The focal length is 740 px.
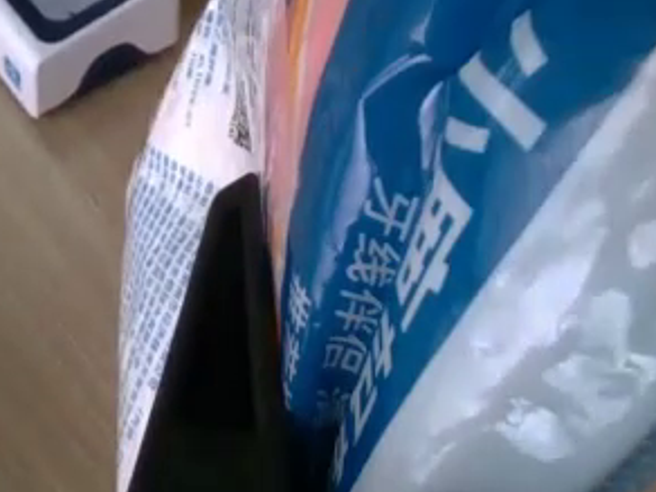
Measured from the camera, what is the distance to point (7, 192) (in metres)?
0.407

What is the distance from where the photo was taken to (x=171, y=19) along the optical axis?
44.8cm

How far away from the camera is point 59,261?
1.311 ft

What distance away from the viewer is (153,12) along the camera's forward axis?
1.417 feet

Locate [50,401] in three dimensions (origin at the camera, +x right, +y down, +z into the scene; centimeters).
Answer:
(-14.6, 8.2, 37.0)

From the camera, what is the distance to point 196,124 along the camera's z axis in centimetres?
12.8

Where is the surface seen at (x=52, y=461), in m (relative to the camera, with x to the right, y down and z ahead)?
(-0.141, 0.111, 0.360)

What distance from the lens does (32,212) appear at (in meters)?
0.406

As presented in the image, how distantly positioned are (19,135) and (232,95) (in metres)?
0.350

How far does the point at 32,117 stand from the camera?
430 mm

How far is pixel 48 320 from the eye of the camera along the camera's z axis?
15.17 inches

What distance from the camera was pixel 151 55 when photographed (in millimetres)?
462

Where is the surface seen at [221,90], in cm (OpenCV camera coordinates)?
(-1.8, -2.6, 12.4)
